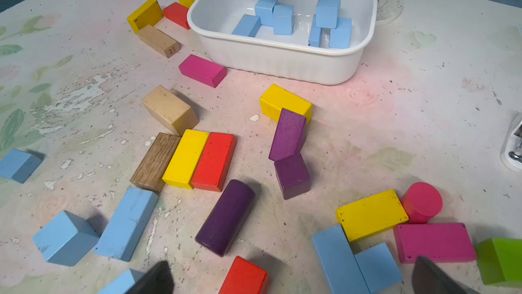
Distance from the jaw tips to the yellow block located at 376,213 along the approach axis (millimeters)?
115 mm
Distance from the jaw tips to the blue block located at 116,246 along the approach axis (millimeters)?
95 mm
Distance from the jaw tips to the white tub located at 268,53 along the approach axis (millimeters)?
261 mm
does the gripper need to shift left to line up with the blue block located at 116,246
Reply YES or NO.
YES
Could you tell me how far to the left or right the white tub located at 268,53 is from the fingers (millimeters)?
left by 25 mm
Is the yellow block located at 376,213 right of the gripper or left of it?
right
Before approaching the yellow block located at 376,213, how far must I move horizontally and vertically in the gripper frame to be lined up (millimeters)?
right by 82 mm / down by 87 mm
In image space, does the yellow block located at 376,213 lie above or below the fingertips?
above
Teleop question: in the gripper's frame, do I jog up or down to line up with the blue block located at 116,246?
down
